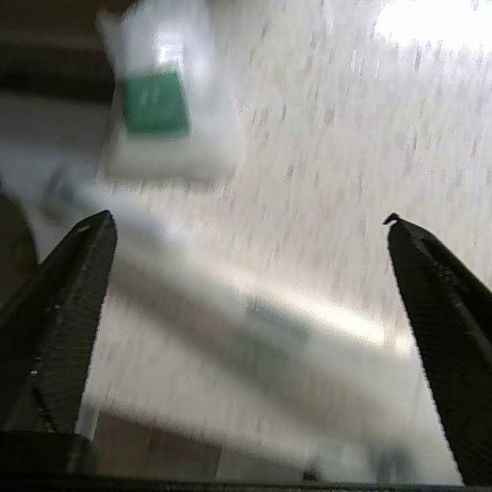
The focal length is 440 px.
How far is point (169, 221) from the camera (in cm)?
20.5
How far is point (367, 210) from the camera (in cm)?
19.5
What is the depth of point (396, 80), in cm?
19.7
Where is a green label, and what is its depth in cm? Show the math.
Pixel: (154, 115)
Opposite edges: (123, 109), (184, 102)
Span in the image = √((184 − 123)² + (109 − 102)²) = 61 px
Physical span ≈ 2.6 cm
Depth = focal length × physical span / span in the image = 440 × 2.6 / 61 = 18.8 cm
